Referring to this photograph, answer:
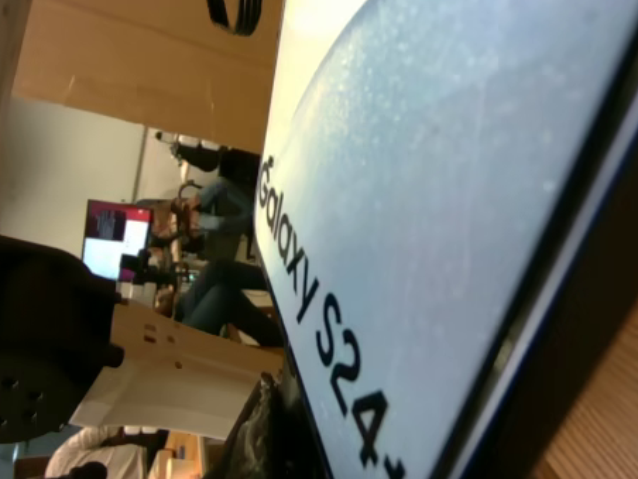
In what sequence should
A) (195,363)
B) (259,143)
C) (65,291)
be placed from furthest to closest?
(259,143), (195,363), (65,291)

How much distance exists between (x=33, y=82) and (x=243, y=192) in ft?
9.269

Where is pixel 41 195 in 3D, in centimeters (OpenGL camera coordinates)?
(-212.7, 33.6, -346.0)

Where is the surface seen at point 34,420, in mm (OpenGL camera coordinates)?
(-143, -91, -228)

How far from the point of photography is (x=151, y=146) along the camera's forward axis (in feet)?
11.845

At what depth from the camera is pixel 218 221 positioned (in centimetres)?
343.0

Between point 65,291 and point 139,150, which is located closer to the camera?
point 65,291

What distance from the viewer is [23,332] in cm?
22.1

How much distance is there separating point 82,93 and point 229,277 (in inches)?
58.63

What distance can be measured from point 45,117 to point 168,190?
1.018 m

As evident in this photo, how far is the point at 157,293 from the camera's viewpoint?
8.545 ft

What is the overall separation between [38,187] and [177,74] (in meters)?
3.345

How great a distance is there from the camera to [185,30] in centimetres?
69.2

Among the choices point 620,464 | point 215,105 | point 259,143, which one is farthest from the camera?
point 259,143

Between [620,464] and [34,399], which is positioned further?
[620,464]

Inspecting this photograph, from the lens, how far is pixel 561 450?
14.37 inches

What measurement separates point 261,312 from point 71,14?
1654 millimetres

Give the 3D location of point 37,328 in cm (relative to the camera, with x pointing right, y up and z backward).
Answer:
(-14.2, -4.5, -22.7)

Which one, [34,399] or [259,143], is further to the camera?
[259,143]

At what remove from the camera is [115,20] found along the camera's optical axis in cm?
65.3

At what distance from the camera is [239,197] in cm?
345.3

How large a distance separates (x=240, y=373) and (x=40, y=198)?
3812 millimetres

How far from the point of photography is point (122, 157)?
11.672 ft
